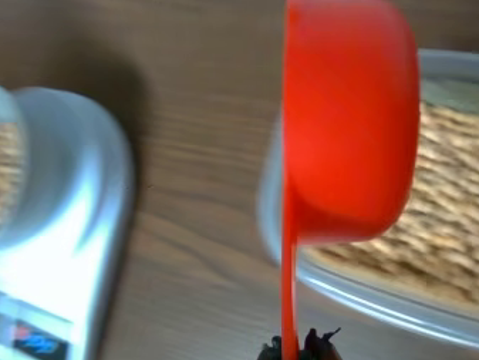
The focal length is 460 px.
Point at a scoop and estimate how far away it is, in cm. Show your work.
Position in the image: (351, 71)
Edge pixels: (284, 187), (409, 188)
Size in pixels = √((409 − 284)² + (188 − 187)²) = 125 px
True size ≈ 2.8 cm
Distance from the camera = focal length × true size ÷ size in pixels = 460 × 2.8 ÷ 125 = 10.3 cm
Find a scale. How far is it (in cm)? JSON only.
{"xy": [23, 298], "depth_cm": 34.4}
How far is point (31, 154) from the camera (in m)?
0.28
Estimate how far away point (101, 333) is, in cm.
34.0
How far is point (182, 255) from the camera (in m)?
0.32
